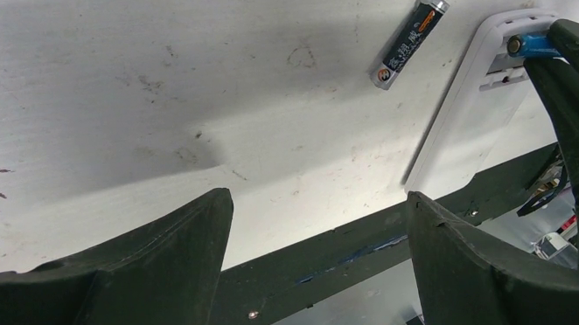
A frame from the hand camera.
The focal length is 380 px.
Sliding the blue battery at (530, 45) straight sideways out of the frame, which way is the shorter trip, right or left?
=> right
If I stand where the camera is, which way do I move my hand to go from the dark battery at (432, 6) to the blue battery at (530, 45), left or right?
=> right
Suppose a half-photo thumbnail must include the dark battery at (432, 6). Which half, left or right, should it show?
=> right
